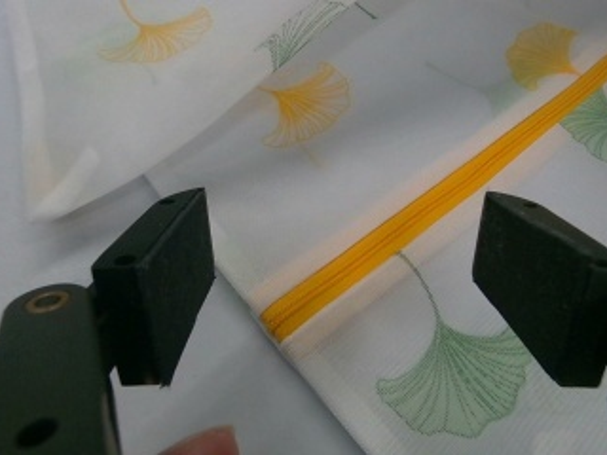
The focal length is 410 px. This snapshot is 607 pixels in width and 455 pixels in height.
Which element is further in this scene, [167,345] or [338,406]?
[338,406]

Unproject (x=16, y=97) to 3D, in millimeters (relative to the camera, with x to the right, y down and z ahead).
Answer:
(-135, -61, 196)

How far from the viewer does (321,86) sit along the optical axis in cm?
19.3

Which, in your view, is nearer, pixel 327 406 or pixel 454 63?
pixel 327 406

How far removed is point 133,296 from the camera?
0.074 m

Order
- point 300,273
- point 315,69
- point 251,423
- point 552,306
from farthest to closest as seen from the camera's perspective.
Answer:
1. point 315,69
2. point 300,273
3. point 251,423
4. point 552,306

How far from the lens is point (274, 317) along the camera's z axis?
138 millimetres

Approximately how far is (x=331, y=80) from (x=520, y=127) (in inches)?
3.48

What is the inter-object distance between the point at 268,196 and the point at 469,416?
0.338 feet

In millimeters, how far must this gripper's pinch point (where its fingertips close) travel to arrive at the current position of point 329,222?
49

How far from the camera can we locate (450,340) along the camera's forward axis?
134mm

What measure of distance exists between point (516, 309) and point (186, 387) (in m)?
0.098

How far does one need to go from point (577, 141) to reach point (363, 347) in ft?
0.435

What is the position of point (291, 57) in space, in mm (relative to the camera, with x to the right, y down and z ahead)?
(-6, -84, 203)

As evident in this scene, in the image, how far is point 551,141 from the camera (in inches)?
6.87

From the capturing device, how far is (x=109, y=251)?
0.078 meters

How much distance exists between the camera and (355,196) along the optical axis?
162mm

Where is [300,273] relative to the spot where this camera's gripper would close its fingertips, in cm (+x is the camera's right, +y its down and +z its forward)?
(-0.9, 2.1, 3.9)

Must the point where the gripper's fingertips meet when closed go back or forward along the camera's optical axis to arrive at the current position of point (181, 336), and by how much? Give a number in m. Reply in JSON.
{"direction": "back", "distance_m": 0.020}

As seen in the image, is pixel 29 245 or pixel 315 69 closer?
pixel 29 245

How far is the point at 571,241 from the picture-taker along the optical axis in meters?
0.073

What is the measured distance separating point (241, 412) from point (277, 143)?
106 millimetres

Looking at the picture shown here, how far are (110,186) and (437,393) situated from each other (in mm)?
144

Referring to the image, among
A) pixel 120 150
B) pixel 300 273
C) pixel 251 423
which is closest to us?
pixel 251 423

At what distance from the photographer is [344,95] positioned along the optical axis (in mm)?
190

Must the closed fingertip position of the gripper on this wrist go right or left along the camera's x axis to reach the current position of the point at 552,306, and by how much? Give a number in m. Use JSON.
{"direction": "right", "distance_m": 0.039}

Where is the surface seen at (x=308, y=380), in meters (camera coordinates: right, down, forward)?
(0.002, 0.048, 0.128)
